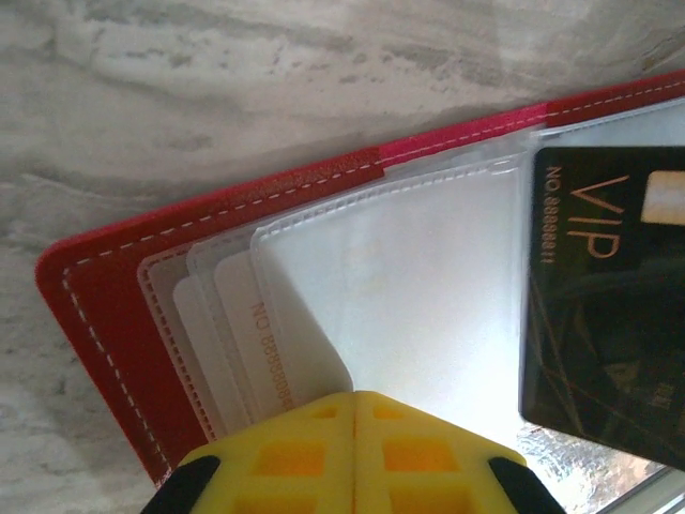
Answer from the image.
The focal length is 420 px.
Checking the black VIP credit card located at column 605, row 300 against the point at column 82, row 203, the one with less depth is the point at column 82, row 203.
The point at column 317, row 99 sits 0.073 meters from the camera.
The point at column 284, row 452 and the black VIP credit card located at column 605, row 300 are 0.075 meters apart.
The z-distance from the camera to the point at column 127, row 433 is 0.079 meters.
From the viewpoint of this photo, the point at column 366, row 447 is 0.066 meters away.
